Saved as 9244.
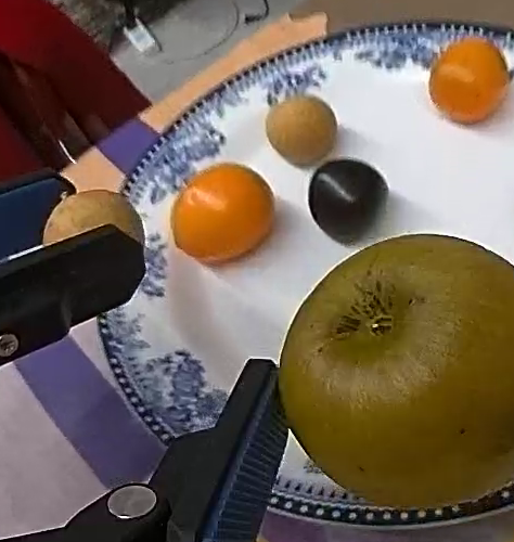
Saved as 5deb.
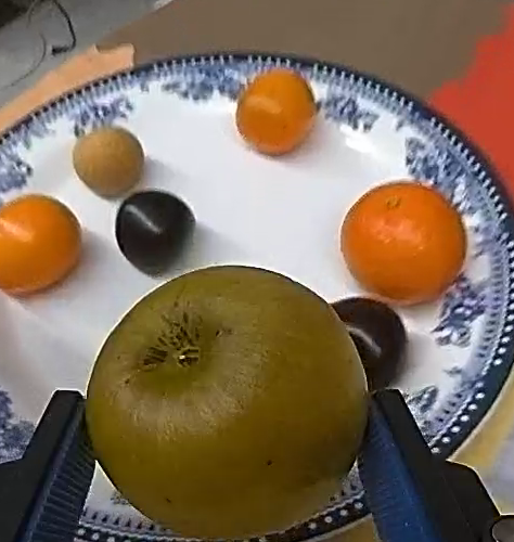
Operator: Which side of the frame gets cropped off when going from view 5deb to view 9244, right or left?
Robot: right
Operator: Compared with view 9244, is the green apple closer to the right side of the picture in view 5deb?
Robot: no
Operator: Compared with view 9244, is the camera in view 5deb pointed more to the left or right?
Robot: right
